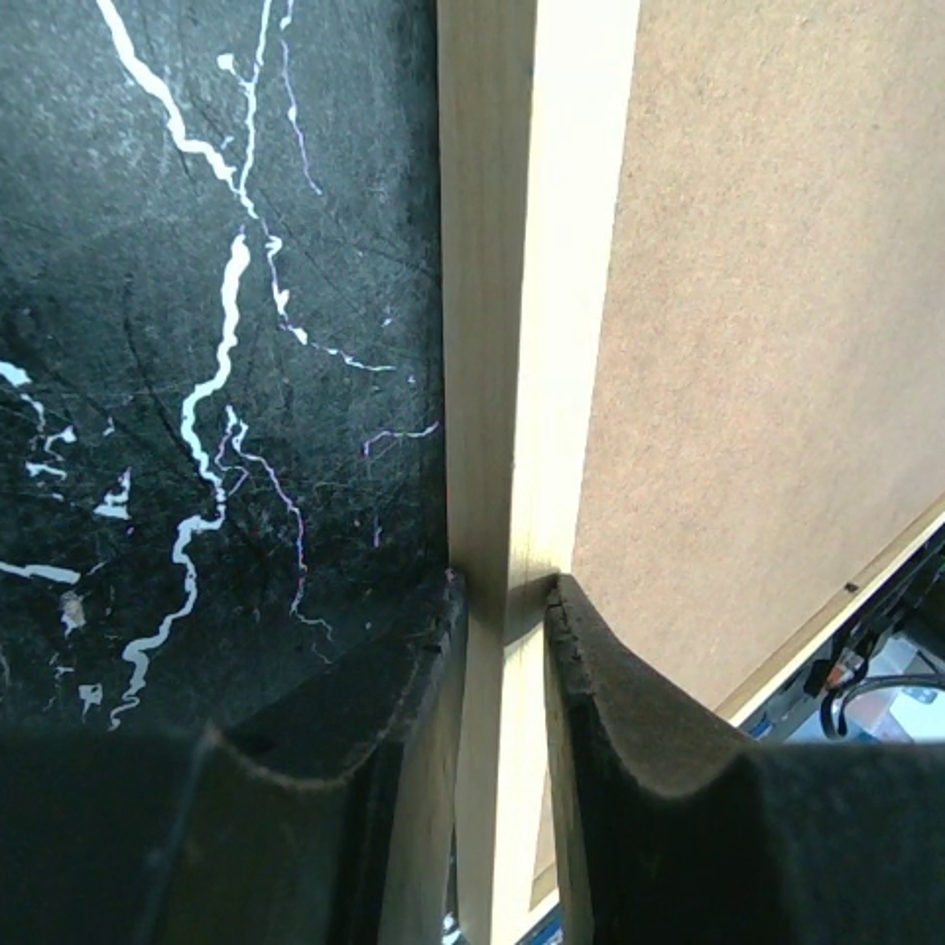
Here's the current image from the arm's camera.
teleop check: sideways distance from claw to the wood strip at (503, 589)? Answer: 0.1cm to the right.
